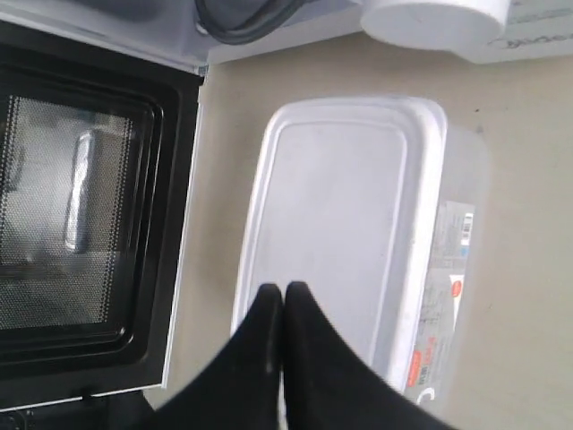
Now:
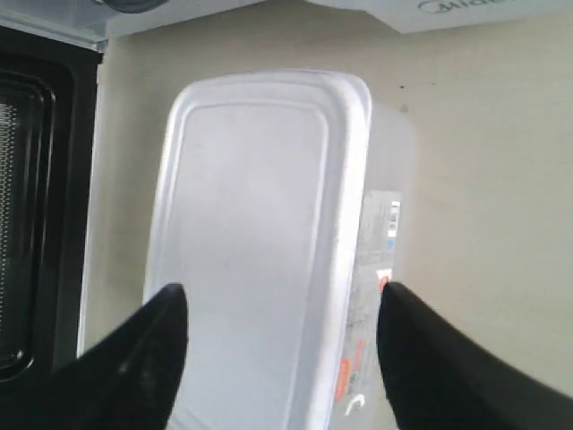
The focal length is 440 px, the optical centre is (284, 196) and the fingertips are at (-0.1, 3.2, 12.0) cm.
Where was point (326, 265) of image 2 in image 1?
[402, 264]
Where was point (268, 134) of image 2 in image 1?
[352, 150]
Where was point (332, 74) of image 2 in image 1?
[412, 99]
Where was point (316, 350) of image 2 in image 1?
[391, 338]
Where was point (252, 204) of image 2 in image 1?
[336, 210]
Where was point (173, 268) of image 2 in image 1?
[263, 263]
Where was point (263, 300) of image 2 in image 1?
[344, 293]
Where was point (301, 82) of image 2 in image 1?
[383, 106]
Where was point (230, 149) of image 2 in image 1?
[318, 161]
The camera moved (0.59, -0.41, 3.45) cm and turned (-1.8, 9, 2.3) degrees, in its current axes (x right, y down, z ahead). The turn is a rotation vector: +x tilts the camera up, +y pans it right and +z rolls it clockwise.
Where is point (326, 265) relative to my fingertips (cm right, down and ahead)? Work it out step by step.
Same point in image 1: (402, 264)
Lens distortion: small
Without the rotation = (402, 264) rotated by (1.8, -9, -2.3) degrees = (332, 245)
Disparity in y = 245 - 265 = -20 px
Pixels from centre = 245 - 196 = 49 px
Depth = (focal length * move down - pixels from centre * move ahead) / disparity = (440 * (-0.41) - 49 * 3.45) / (-20) = (-180.4 - 169.05) / (-20) = -349.45 / (-20) = 17.5 cm
Right of the camera = (x - centre x) * depth / focal length = (326 - 284) * 17.5 / 440 = 1.7 cm
Down from the camera = (y - centre y) * depth / focal length = (265 - 196) * 17.5 / 440 = 2.7 cm
Offset = (right, down, depth) - fingertips = (1.7, 2.7, 17.5) - (-0.1, 3.2, 12.0) = (1.8, -0.5, 5.5) cm
Between the fingers? no
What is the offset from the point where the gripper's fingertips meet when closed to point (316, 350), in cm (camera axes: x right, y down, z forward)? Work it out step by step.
Same point in image 1: (391, 338)
Lens distortion: small
Without the rotation = (391, 338) rotated by (1.8, -9, -2.3) degrees = (324, 317)
Disparity in y = 317 - 350 = -33 px
Pixels from centre = 317 - 196 = 121 px
Depth = (focal length * move down - pixels from centre * move ahead) / disparity = (440 * (-0.41) - 121 * 3.45) / (-33) = (-180.4 - 417.45) / (-33) = -597.85 / (-33) = 18.1 cm
Right of the camera = (x - centre x) * depth / focal length = (316 - 284) * 18.1 / 440 = 1.3 cm
Down from the camera = (y - centre y) * depth / focal length = (350 - 196) * 18.1 / 440 = 6.3 cm
Offset = (right, down, depth) - fingertips = (1.3, 6.3, 18.1) - (-0.1, 3.2, 12.0) = (1.4, 3.1, 6.1) cm
Between the fingers? no
